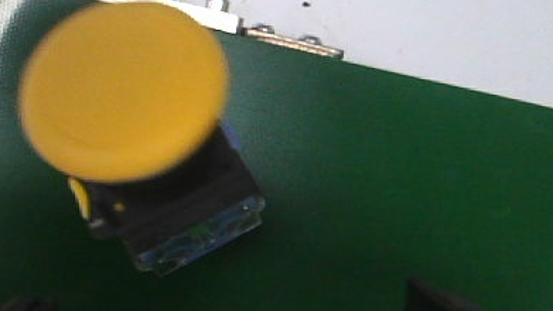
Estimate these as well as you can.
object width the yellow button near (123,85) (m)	0.03
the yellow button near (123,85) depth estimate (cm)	12
